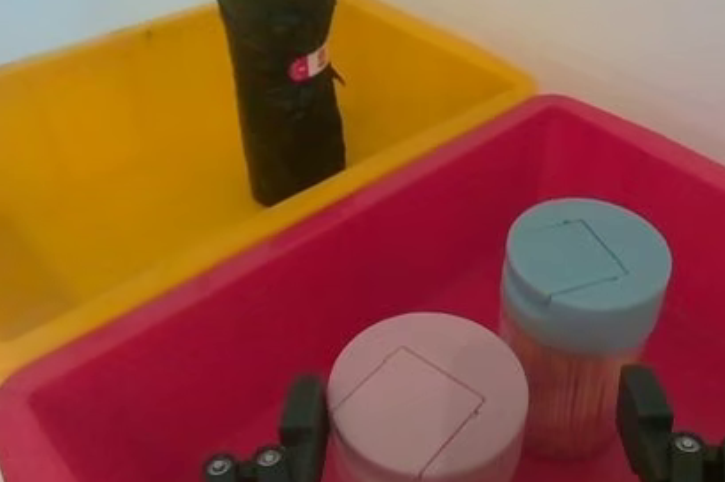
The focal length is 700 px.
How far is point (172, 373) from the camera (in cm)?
21.8
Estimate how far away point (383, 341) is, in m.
0.176
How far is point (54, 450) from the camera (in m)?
0.171
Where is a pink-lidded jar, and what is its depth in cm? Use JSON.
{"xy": [428, 383], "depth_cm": 16.9}
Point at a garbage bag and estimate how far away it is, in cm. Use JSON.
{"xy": [275, 6], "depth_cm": 27.8}
